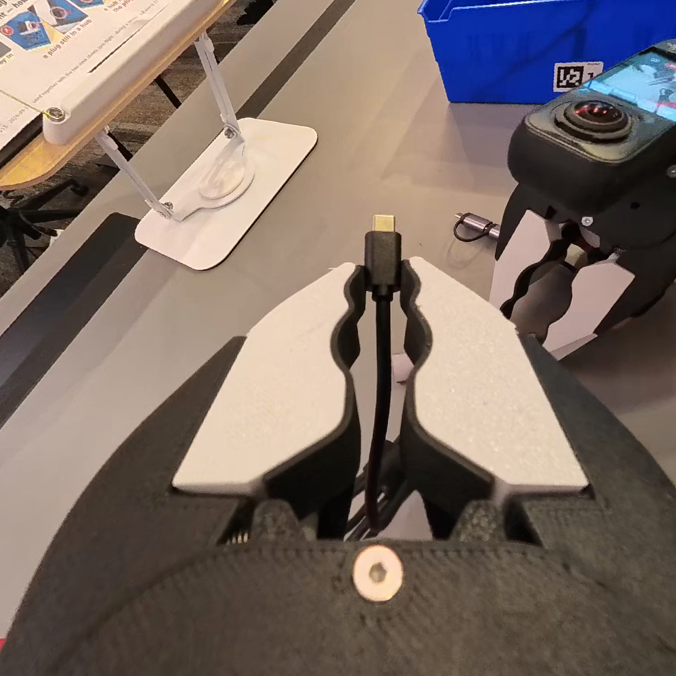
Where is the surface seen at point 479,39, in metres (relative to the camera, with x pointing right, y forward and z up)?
(0.131, 0.327, 0.277)

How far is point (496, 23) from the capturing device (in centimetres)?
30.7

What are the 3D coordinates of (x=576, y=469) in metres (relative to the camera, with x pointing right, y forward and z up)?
(0.039, 0.063, -0.021)

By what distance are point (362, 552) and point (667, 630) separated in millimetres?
37

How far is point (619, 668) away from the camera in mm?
42

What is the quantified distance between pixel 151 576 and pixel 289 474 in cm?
2.1

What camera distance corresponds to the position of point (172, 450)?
0.242ft

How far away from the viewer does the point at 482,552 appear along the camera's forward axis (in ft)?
0.17

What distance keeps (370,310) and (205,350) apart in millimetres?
164

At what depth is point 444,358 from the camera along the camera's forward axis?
3.35 inches

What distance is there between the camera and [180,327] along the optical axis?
41.9cm

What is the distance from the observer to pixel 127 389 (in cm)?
40.9

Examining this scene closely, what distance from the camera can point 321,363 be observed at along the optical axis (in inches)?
3.43

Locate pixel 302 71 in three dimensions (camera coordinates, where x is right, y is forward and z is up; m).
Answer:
(-0.051, 0.556, 0.396)

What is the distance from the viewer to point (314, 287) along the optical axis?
0.365 feet
